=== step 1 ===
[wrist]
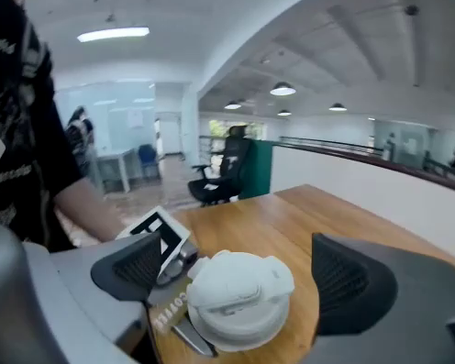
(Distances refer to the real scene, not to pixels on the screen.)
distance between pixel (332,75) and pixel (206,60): 457 centimeters.
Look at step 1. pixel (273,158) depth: 113 centimeters.
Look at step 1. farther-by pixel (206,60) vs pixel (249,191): 79 centimeters.
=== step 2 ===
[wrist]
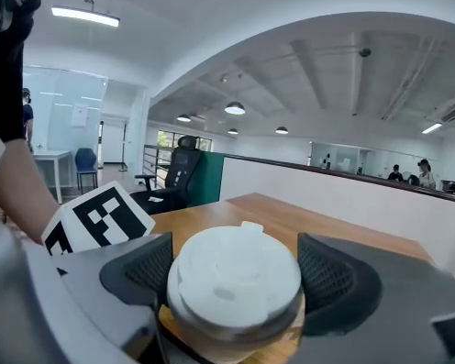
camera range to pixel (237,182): 110 centimeters.
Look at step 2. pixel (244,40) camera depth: 96 centimeters.
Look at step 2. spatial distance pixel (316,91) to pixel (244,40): 441 centimeters.
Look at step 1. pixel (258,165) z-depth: 140 centimeters.
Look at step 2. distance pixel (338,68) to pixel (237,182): 428 centimeters.
